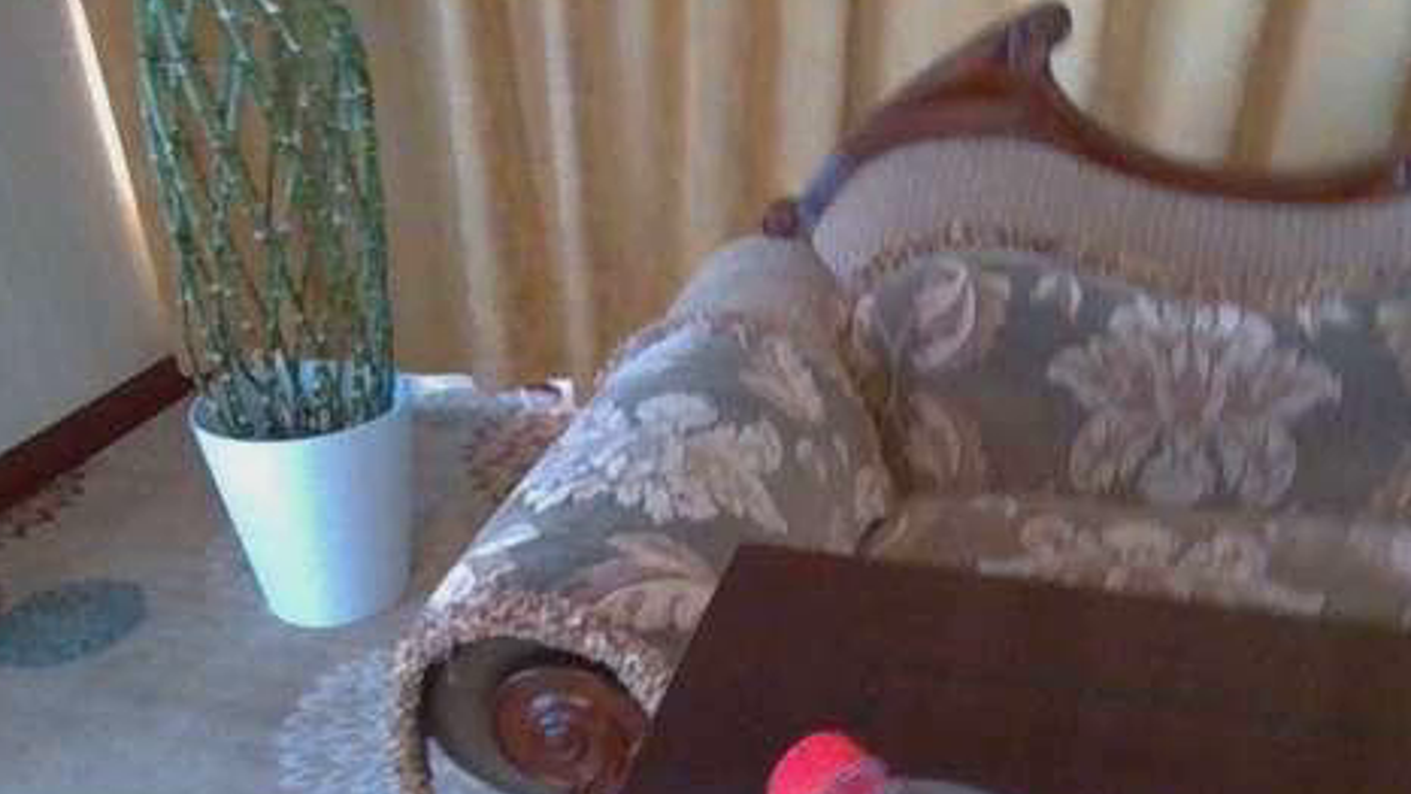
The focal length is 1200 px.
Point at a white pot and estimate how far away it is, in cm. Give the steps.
Location: (319, 504)
Edges: (231, 517), (414, 496)
Apparent size = √((414 − 231)² + (517 − 496)²) = 184 px
Physical size ≈ 27.5 cm
Depth = focal length × physical size / apparent size = 1200 × 27.5 / 184 = 179.3 cm
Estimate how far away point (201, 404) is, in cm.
175.4
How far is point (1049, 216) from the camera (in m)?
1.449
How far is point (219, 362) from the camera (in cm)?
172.9
